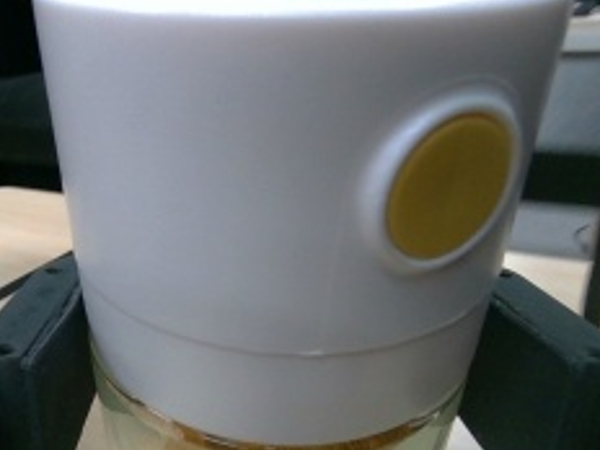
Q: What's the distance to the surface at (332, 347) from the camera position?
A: 6.1 cm.
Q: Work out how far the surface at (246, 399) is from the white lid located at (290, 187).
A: 2.6 cm.
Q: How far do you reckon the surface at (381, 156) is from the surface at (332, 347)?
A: 2.1 cm.
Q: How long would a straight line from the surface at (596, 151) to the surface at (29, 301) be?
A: 11.3 cm.
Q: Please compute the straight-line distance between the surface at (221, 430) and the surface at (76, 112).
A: 3.9 cm.
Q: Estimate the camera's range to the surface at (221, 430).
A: 6.4 cm.
